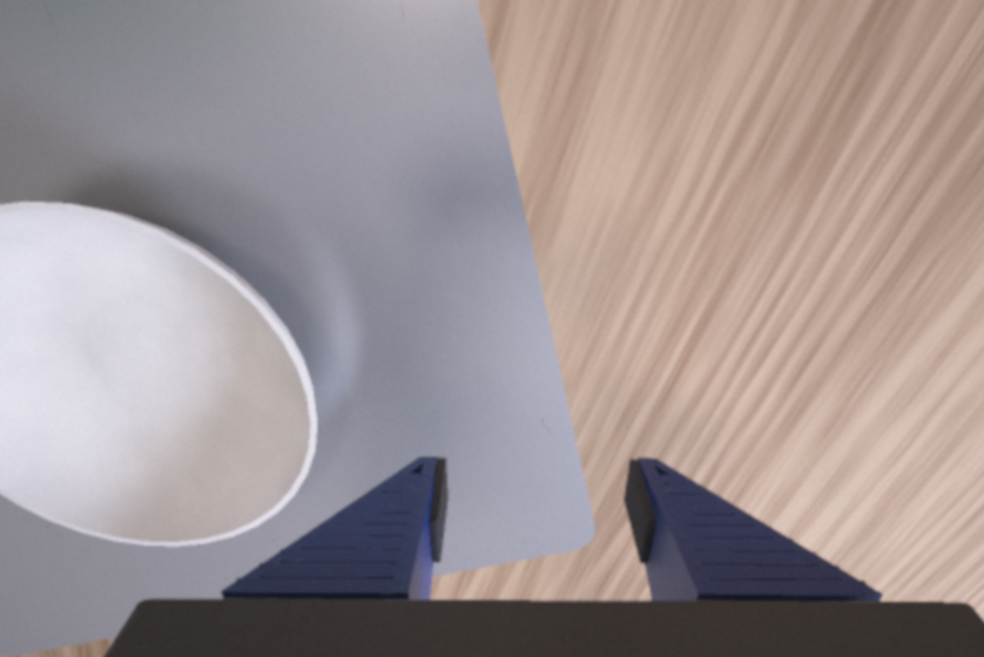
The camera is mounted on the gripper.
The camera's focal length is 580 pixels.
Tell me how far into the scene the bowl @ [121, 377] sits, measured from the camera. A rough figure will do.

300 mm

What is the current distance between the fingertips and the point at [573, 440]? A rough figure will do.

177 mm

sideways move needed to align with the bowl @ [121, 377]? A rough figure will do.

left by 209 mm

Gripper-frame vertical error to the point at [87, 108]? A rough figure will do.

up by 78 mm

Where does the point at [754, 30] sit, left or right, with respect to the gripper?

right

Tell me whether the point at [87, 108] is left or right of the end effector.

left

